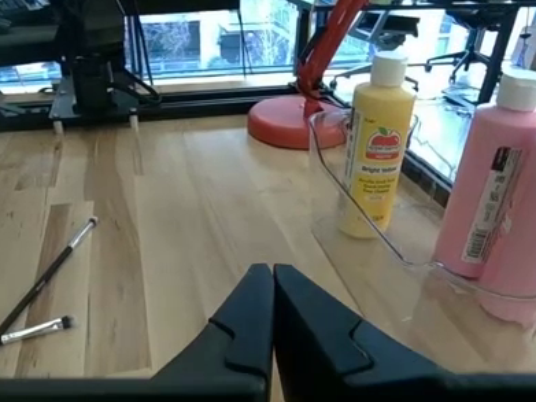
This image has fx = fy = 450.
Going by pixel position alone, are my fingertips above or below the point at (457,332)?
above
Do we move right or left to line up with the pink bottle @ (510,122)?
right
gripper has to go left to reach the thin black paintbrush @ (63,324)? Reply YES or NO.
YES
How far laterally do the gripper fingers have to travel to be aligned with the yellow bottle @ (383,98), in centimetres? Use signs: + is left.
-10.6
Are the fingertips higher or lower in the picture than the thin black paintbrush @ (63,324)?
higher
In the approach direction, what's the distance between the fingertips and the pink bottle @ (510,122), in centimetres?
20.7
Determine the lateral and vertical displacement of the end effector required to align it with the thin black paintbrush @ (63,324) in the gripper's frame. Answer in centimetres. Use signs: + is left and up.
(13.6, -14.0)
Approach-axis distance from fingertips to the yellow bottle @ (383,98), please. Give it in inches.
10.3
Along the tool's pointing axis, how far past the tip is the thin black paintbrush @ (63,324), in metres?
0.176
